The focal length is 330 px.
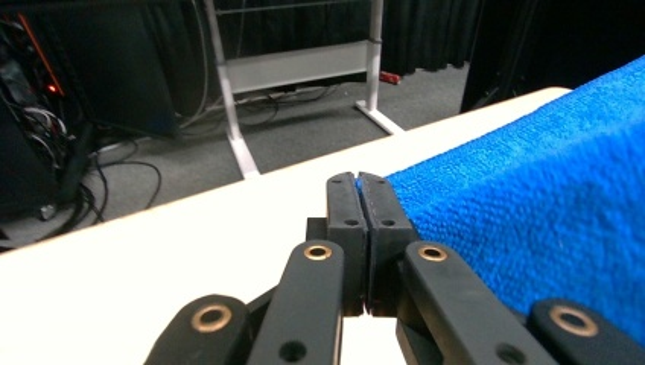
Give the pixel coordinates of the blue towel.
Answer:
[534,206]

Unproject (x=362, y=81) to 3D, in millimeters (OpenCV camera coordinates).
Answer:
(254, -648, 2104)

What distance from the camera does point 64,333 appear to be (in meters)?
0.221

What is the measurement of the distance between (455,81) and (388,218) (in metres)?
2.370

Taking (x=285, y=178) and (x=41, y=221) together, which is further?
(x=41, y=221)

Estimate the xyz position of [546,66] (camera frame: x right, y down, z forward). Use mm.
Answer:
(829, -433, 1212)

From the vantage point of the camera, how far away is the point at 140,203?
4.197 ft

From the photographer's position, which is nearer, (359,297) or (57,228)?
(359,297)

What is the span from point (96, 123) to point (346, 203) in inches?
72.64

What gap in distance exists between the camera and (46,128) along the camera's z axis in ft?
4.089

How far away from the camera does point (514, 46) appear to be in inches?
47.73

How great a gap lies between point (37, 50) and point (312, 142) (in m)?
1.205

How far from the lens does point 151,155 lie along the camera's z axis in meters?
1.536

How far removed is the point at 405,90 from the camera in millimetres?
2070

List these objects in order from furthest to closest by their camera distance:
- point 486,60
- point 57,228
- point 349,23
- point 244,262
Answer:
point 349,23 → point 486,60 → point 57,228 → point 244,262

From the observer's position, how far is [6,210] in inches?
43.34

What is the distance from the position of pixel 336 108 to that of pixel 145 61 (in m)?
0.992

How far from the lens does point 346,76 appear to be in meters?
2.070
